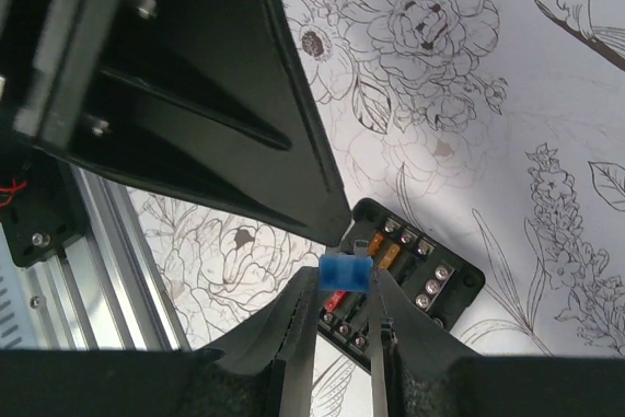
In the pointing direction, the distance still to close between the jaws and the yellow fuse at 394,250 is 0.07 m.
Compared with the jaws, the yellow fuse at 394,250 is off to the right.
